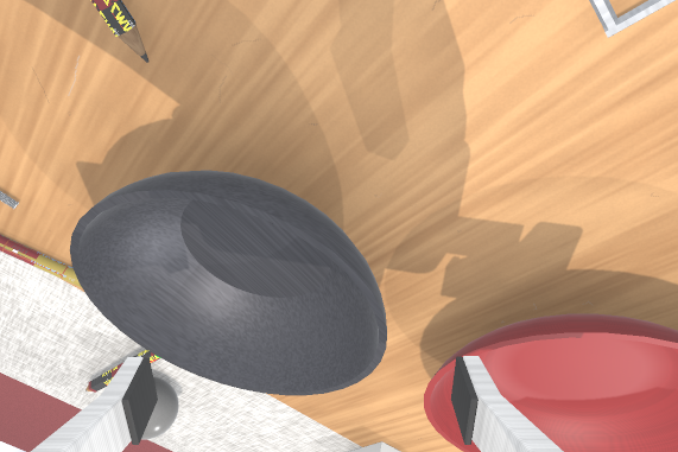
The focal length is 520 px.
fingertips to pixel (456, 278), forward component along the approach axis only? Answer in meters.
0.044 m.
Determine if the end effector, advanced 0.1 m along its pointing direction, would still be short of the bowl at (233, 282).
No.
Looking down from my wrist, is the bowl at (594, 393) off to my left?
No.
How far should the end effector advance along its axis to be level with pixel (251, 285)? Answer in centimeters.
6.7 cm.
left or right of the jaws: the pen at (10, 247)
Left.
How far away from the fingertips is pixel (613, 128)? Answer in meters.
0.124 m.
